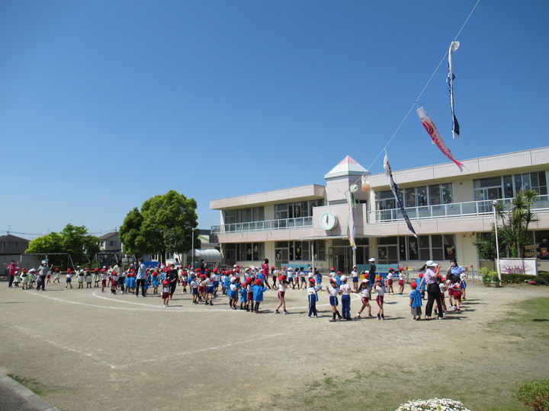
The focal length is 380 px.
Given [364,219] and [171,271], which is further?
[364,219]

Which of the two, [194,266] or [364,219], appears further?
[194,266]

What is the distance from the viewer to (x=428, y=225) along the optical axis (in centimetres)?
2723

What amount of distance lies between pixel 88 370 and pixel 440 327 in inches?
362

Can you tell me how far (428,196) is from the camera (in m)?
29.8

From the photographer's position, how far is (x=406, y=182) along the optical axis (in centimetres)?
2977

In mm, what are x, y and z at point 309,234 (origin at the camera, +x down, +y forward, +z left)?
(2603, 34875, -3158)

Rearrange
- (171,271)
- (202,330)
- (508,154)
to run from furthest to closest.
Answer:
(508,154) > (171,271) > (202,330)

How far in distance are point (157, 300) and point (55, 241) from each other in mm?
37143

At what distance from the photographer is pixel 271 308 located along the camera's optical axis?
1571 cm

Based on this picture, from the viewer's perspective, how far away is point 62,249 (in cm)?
4872

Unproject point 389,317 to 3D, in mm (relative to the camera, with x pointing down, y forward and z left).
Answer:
(3823, 13109, -3927)

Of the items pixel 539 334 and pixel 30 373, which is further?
pixel 539 334

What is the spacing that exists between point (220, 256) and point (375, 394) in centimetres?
3836

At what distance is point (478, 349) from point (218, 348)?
5899 mm

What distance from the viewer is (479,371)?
703 cm

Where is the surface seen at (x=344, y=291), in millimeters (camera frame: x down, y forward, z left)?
(2845, 12594, -2294)

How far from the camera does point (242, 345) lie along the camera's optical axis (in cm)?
930

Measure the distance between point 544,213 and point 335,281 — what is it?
17816 millimetres

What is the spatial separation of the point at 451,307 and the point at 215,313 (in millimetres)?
8884

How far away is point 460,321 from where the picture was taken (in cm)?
1194

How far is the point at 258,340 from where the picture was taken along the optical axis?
32.4 ft

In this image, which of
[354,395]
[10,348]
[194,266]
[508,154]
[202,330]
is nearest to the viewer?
[354,395]
